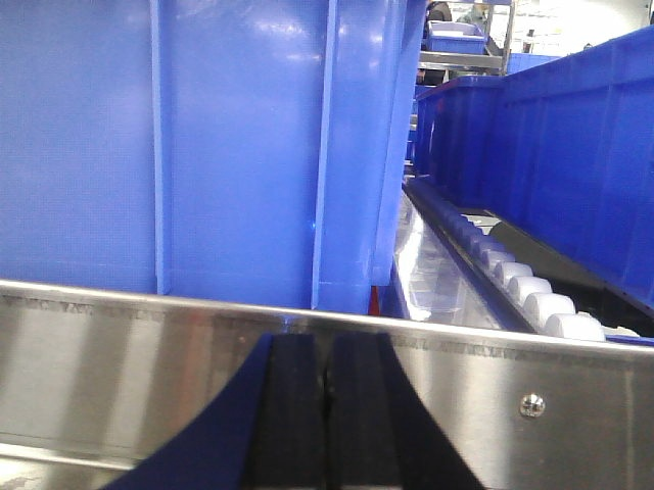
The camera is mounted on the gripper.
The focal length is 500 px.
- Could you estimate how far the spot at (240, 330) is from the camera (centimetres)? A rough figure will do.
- 22 centimetres
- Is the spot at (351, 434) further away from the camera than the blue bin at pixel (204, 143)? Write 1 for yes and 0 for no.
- 0
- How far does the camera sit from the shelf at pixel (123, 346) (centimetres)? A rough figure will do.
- 22 centimetres
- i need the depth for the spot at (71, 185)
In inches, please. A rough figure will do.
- 9 inches
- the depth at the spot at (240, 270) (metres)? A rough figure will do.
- 0.23 metres
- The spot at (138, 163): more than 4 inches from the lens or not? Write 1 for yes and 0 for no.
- 1
